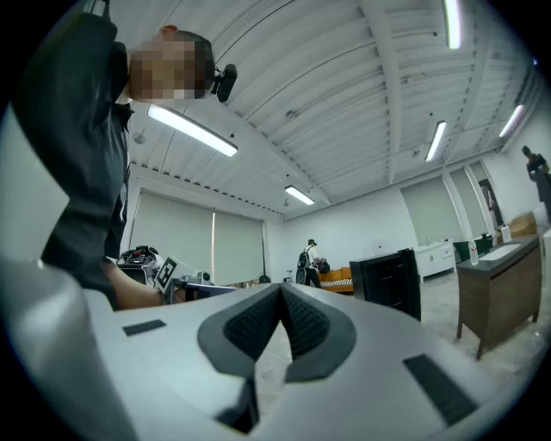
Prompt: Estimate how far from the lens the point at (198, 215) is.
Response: 278.6 centimeters.

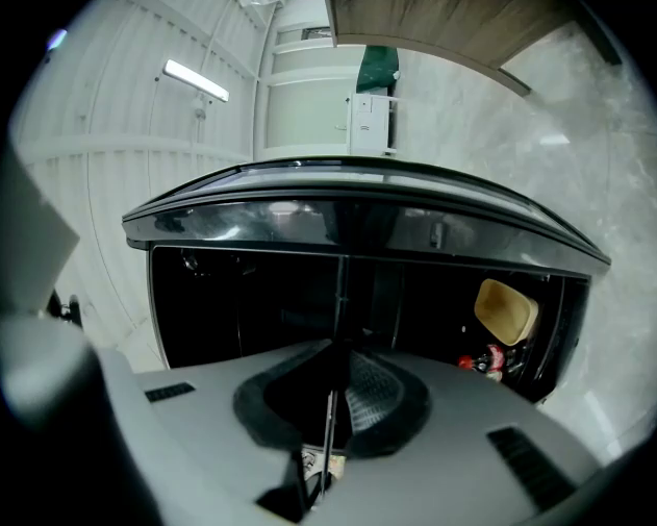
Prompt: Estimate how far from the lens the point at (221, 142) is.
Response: 199.1 centimeters.

